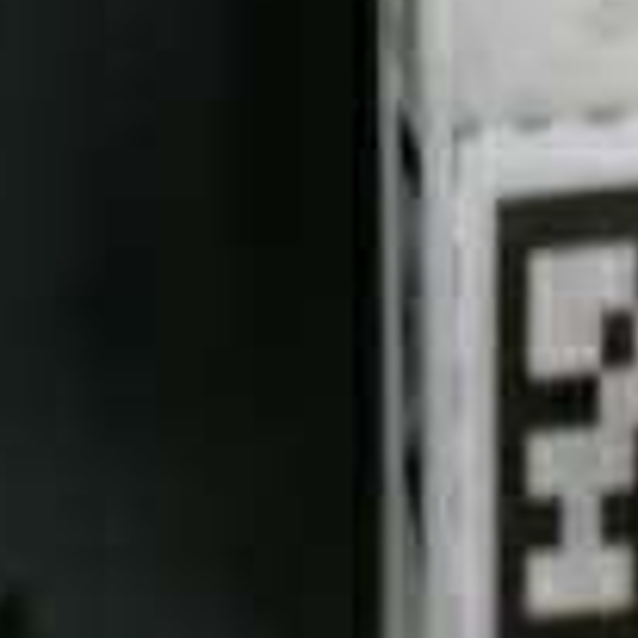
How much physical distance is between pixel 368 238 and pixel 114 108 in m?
0.026

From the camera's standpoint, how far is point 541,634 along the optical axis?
0.236 ft

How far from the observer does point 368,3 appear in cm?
9.2

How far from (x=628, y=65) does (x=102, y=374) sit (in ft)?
0.182

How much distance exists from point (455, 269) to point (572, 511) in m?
0.013

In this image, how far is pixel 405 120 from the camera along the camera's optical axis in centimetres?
6.8

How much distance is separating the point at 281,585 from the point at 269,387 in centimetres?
1.2

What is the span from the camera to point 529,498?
7.0cm

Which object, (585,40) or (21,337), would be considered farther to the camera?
(21,337)

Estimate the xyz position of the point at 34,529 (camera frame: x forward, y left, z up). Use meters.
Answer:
(0.101, 0.028, -0.012)

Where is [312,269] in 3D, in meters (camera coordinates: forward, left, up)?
(0.098, 0.001, 0.003)

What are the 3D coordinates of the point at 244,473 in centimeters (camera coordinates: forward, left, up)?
(10.1, 0.8, -0.9)

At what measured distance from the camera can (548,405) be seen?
6.9cm

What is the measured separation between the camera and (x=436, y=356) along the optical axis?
2.71 inches

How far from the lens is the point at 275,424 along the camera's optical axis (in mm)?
100

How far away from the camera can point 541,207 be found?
6.7cm

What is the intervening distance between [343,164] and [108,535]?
0.032 m

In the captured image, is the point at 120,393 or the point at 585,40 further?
the point at 120,393

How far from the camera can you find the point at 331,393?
0.328 ft

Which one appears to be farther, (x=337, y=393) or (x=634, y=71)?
(x=337, y=393)
